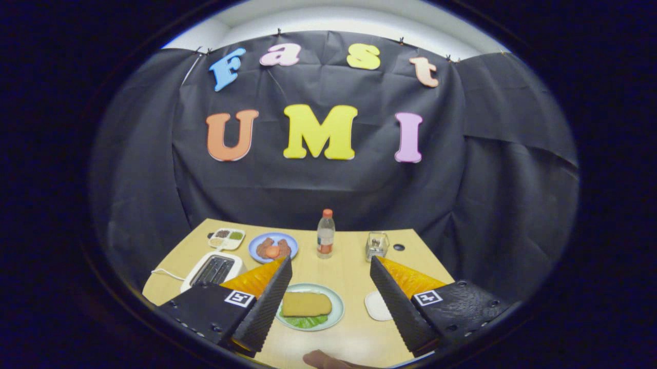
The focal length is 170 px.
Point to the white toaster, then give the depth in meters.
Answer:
(214, 269), 0.285 meters

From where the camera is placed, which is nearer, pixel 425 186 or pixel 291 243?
pixel 291 243

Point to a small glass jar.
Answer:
(377, 245)

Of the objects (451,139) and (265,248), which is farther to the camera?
(451,139)

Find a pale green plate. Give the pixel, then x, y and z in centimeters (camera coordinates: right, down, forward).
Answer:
(336, 306), at (1.0, 37.9, 34.3)

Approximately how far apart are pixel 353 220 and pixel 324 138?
0.517m

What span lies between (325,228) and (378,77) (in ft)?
2.897

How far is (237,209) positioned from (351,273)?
2.342 ft

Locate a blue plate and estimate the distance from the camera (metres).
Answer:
[274,238], 0.661 metres

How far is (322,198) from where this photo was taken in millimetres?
844

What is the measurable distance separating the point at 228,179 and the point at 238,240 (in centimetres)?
38.7

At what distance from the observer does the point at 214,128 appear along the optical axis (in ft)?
2.190

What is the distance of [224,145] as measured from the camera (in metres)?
0.708

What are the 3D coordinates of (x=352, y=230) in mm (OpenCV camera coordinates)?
(107, 282, 912)

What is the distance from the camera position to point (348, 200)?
2.802 ft

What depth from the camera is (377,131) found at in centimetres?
75.3

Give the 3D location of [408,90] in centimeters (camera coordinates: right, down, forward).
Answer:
(41.4, -61.2, 68.3)

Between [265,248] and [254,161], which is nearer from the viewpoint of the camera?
[265,248]

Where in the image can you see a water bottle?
(326, 234)

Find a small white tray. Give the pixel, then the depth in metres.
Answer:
[377, 306], 0.339 metres

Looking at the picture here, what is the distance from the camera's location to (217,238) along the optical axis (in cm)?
56.9

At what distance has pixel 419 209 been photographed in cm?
88.4

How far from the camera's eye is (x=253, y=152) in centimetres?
74.7
